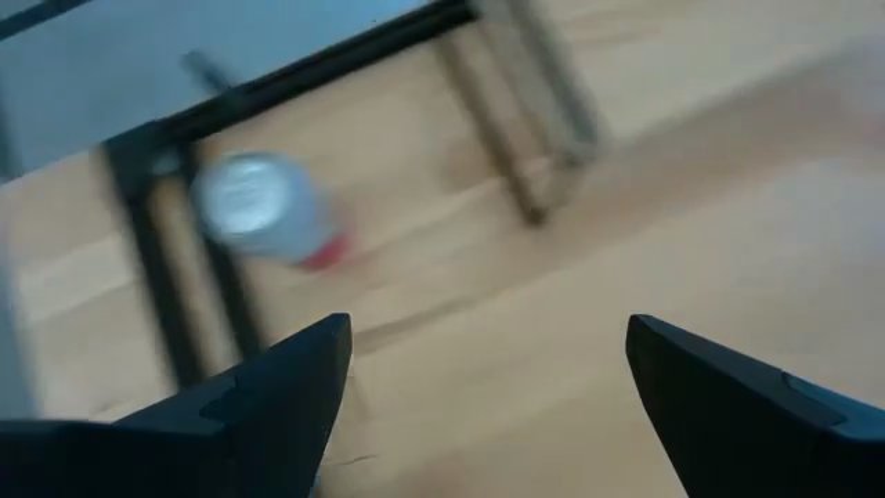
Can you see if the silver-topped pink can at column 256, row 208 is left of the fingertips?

Yes

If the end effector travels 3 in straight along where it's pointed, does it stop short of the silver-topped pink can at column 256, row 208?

Yes

